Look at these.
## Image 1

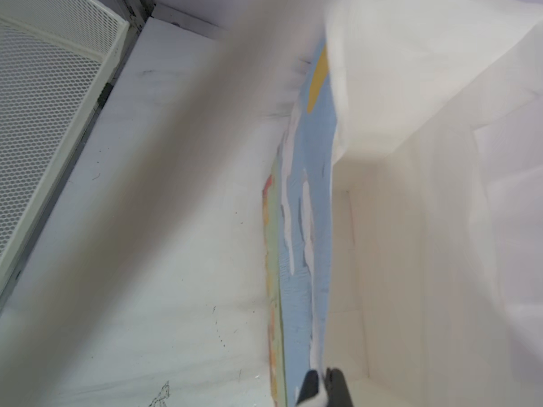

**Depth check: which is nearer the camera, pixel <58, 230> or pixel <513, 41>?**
Pixel <513, 41>.

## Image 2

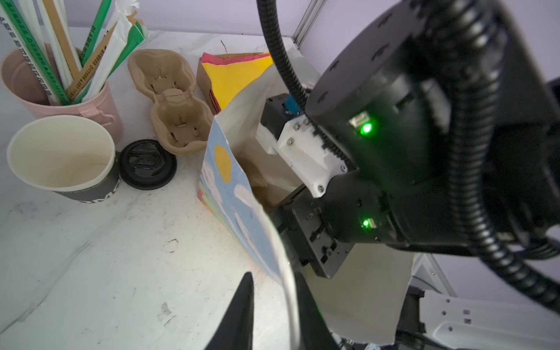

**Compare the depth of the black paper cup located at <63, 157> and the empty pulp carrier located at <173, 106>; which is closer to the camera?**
The black paper cup.

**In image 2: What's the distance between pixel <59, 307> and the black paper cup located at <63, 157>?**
Approx. 181 millimeters.

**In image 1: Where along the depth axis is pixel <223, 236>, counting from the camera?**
Approx. 380 millimeters.

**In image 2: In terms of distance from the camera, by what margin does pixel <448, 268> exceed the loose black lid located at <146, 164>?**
Approx. 255 millimeters.

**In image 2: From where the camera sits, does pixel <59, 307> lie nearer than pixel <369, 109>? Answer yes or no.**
No.

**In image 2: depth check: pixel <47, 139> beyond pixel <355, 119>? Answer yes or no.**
Yes.

